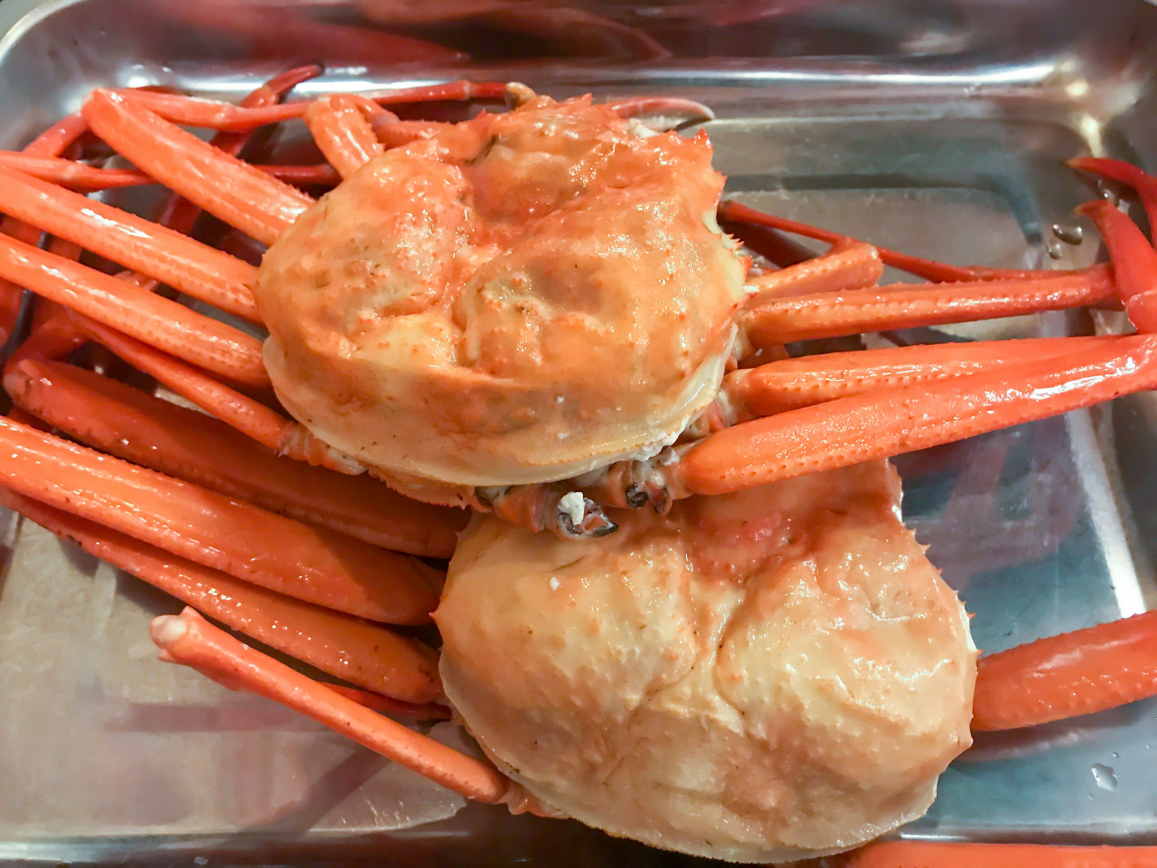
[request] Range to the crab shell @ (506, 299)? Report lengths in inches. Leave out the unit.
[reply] 8.6
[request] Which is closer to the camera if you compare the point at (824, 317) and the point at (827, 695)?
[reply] point at (827, 695)
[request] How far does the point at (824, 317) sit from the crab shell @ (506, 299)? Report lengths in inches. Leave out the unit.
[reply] 4.1
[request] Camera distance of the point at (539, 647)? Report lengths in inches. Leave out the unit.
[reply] 9.3
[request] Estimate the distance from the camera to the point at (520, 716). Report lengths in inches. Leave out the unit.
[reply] 9.7
